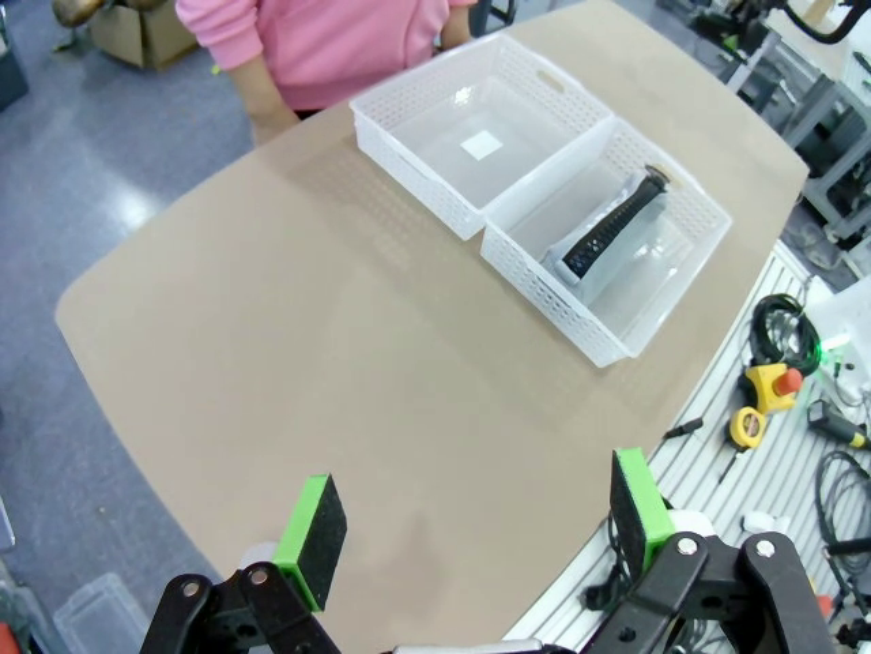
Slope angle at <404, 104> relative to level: 79 deg
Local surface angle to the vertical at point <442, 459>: 90 deg
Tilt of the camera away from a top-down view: 24 deg
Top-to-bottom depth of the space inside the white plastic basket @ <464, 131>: 7 centimetres
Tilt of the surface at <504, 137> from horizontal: 0 deg
